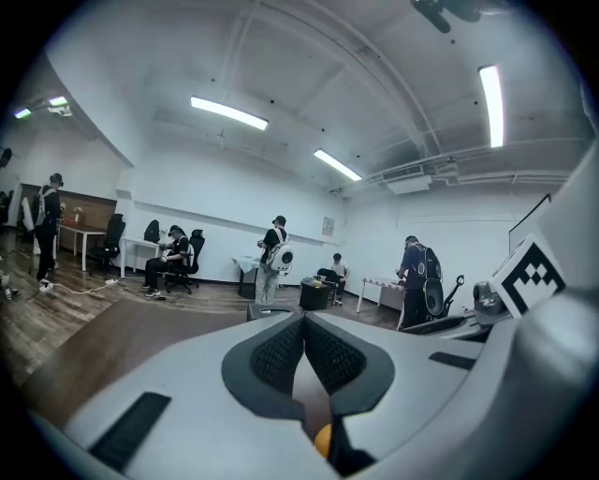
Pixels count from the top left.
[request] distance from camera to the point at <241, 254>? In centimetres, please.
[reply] 340.7 centimetres or so.
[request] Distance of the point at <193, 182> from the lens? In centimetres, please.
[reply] Roughly 271.0 centimetres from the viewpoint.
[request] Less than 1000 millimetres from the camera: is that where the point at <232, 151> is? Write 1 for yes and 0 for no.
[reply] 0
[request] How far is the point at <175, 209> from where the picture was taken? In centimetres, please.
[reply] 255.8 centimetres, roughly.
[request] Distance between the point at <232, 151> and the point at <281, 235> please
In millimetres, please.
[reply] About 2854 millimetres apart.
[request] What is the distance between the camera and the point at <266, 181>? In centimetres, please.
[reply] About 362.1 centimetres.
